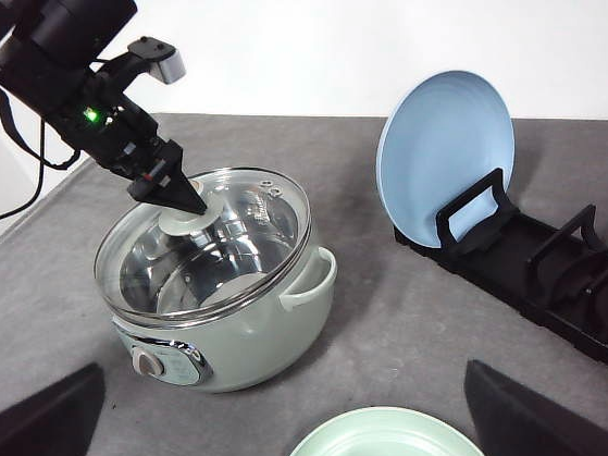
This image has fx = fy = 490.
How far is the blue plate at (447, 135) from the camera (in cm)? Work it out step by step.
Real size ≈ 19.3 cm
Edges: (384, 205), (503, 101)
Apparent size = √((503 - 384)² + (205 - 101)²) = 158 px
Distance = focal length · real size / apparent size = 490 · 19.3 / 158 = 59.9 cm
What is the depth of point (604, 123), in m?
0.703
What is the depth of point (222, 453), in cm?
49.8
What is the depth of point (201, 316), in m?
0.448
